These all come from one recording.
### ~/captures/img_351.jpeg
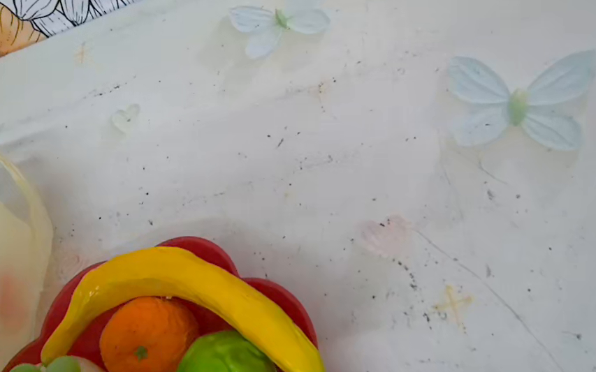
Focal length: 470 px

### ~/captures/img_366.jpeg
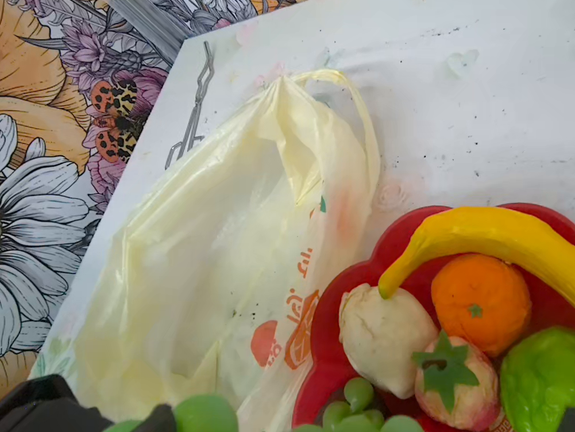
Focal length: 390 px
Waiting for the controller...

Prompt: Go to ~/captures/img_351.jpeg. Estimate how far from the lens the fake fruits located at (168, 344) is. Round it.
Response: ~30 centimetres

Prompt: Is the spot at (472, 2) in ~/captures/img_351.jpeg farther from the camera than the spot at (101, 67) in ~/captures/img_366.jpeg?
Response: No

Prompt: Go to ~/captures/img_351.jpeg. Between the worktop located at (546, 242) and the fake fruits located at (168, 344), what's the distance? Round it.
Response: ~26 centimetres

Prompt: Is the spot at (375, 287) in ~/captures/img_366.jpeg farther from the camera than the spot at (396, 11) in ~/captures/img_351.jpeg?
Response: No

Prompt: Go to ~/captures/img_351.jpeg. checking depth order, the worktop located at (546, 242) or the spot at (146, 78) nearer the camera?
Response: The worktop located at (546, 242)

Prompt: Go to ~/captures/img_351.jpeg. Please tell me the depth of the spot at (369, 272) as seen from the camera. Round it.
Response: ~34 centimetres

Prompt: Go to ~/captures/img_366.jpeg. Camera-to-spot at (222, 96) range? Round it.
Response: ~65 centimetres

